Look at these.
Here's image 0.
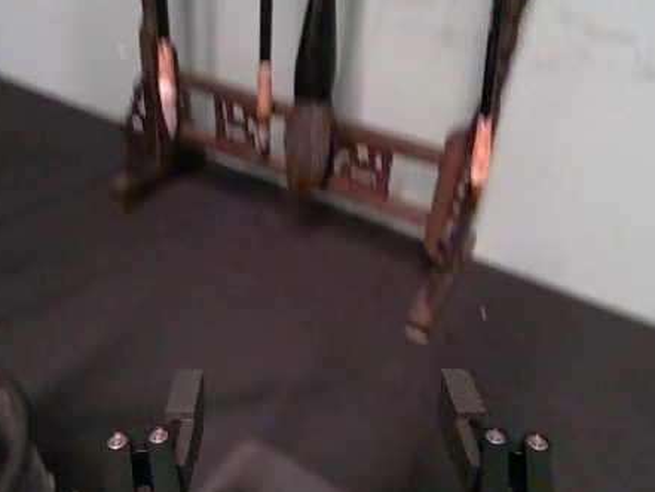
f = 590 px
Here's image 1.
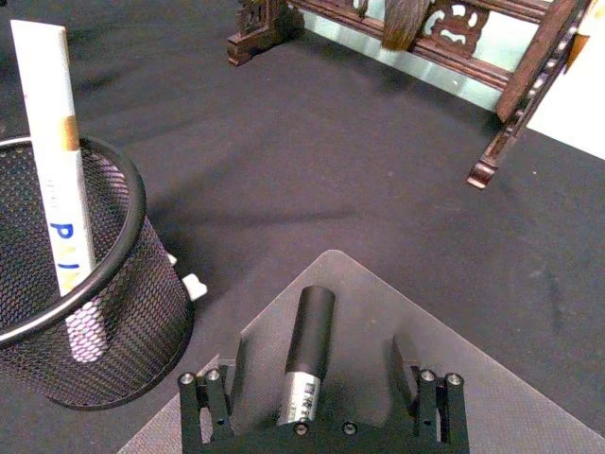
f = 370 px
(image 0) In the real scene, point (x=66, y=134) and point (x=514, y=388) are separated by 17.8 in, point to point.
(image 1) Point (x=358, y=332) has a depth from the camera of 8.0 in.
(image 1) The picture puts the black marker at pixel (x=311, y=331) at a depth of 7.3 in.
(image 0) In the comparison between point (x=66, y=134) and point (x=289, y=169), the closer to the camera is point (x=289, y=169).
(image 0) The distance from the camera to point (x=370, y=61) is 15.9 in.
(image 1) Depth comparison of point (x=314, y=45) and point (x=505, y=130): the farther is point (x=314, y=45).
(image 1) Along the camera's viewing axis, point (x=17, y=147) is 5.6 in out.
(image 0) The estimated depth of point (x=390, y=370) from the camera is 14.0 in.
